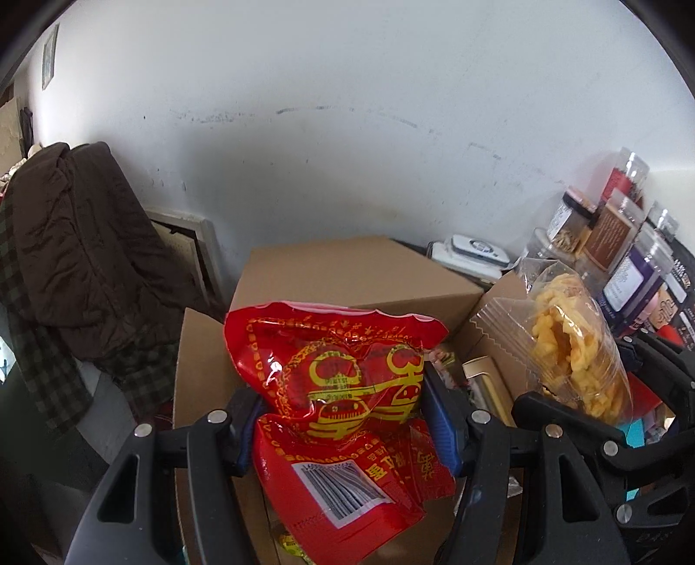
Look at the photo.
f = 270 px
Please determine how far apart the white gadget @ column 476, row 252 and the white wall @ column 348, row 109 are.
11.4 in or so.
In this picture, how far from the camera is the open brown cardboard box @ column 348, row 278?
About 10.1 in.
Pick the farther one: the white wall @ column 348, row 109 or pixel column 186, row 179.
pixel column 186, row 179
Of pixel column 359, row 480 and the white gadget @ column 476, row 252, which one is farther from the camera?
The white gadget @ column 476, row 252 is further away.
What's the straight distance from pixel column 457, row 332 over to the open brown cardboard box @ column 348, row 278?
That's roughly 5.4 in.
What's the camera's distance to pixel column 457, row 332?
11.0 in from the camera.
